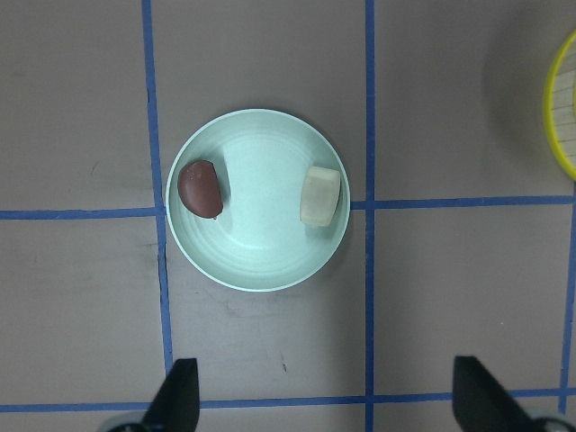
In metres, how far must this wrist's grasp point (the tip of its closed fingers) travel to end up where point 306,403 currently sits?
0.391

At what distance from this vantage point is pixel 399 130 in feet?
1.538

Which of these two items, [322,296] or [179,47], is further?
[322,296]

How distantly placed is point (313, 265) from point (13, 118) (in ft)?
1.219

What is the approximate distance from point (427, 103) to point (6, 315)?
1.790ft

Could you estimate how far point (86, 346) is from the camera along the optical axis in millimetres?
497

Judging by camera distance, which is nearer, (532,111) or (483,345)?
(532,111)

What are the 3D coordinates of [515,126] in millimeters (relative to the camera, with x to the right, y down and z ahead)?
(252, -100, 468)

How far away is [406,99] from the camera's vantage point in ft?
1.523

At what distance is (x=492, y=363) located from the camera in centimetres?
50.6

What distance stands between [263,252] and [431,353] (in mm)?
238

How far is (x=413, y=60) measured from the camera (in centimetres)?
45.9

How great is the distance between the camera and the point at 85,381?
0.502m

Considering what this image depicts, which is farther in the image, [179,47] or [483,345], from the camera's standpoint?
[483,345]

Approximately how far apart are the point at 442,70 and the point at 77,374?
0.554m

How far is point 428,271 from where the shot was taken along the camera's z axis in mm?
491

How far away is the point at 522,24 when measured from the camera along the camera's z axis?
1.489 feet

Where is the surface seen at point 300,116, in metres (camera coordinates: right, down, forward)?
(0.009, -0.110, 0.465)

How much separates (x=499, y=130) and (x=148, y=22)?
1.328ft

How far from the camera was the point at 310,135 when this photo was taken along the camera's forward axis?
45.0 centimetres

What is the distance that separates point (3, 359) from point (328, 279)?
0.402 meters

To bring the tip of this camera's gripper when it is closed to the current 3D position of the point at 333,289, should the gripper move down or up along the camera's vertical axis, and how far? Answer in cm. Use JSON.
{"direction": "down", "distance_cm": 2.9}

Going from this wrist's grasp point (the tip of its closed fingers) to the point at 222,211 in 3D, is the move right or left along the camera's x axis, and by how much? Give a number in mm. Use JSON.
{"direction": "left", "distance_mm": 91}

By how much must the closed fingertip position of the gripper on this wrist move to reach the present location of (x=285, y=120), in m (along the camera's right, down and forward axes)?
(-0.018, -0.160, 0.284)

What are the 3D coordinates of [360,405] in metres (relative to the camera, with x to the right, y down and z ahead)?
(0.084, 0.234, 0.512)
